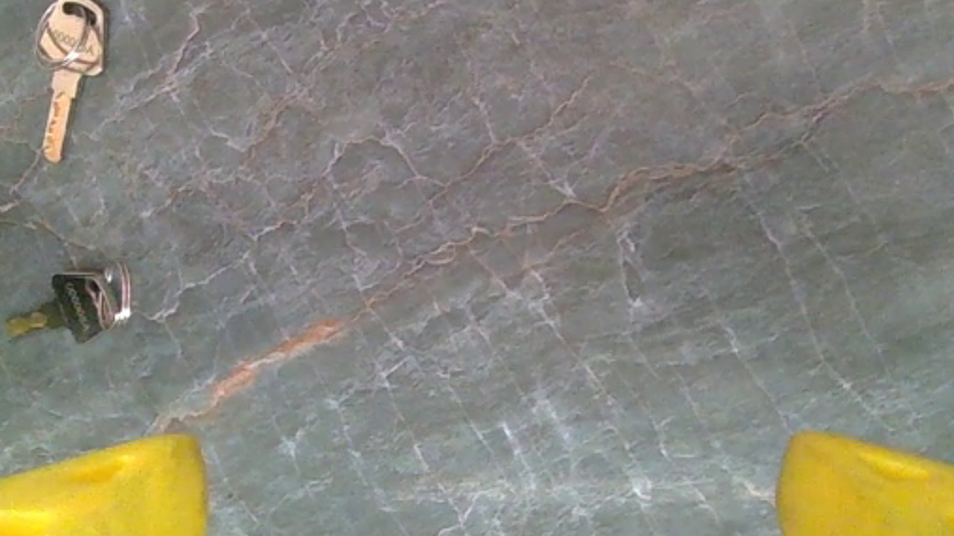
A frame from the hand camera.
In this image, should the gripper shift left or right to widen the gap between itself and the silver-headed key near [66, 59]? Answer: right
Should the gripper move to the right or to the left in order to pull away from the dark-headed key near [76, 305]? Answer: right
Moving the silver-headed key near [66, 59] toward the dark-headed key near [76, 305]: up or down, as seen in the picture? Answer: down
